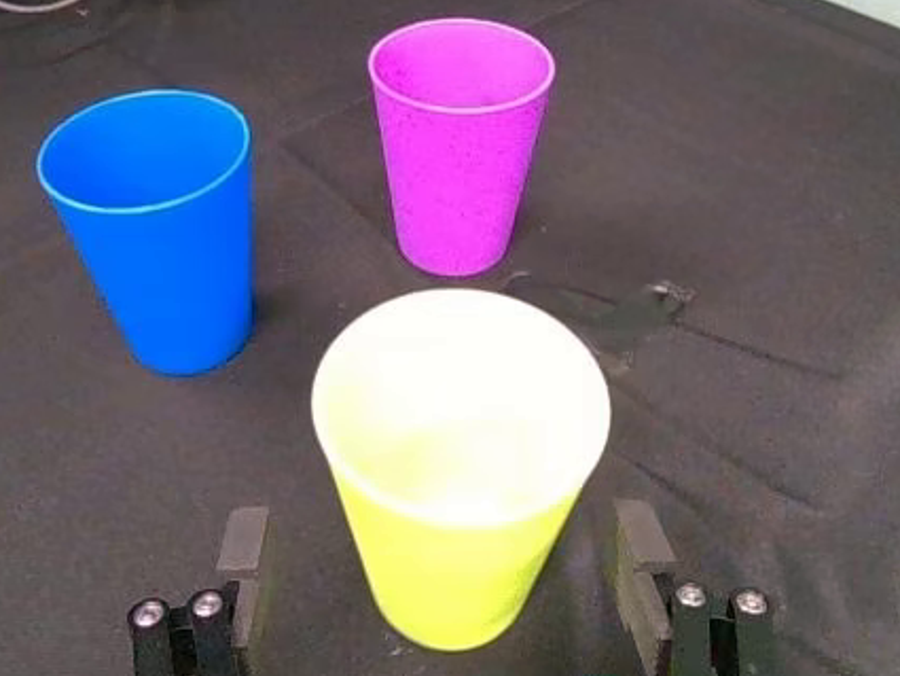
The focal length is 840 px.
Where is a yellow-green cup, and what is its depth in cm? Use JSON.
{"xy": [460, 403], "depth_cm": 21.7}
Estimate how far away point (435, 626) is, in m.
0.209
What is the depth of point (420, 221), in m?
0.308
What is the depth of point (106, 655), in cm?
22.1
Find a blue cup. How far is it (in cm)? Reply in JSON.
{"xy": [147, 174], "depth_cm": 28.7}
